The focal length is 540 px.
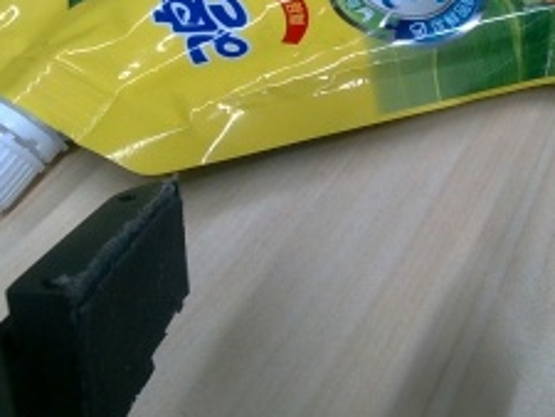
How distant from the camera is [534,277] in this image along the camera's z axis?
126 mm

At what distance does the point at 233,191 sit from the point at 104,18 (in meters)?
0.055

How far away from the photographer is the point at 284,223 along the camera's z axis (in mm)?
136

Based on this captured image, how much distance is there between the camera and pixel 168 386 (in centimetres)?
12.1

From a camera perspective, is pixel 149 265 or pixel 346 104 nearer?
pixel 149 265

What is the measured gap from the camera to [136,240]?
0.077 meters

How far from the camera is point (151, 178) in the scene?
14.3 centimetres

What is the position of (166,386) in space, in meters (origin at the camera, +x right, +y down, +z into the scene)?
(-0.023, 0.038, 0.121)

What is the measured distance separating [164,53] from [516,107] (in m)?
0.099

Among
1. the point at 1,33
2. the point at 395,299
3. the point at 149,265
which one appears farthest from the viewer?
the point at 1,33

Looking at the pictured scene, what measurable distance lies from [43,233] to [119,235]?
72 mm

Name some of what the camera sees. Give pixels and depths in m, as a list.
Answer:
- yellow pouch (294, 16): 0.136 m

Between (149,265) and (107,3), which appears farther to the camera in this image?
(107,3)

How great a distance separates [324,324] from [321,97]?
0.055 m

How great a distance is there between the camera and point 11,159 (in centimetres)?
13.2

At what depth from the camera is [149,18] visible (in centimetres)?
13.8

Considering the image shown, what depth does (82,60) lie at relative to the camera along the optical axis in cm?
13.5

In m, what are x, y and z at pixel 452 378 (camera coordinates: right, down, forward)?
(0.039, 0.038, 0.117)
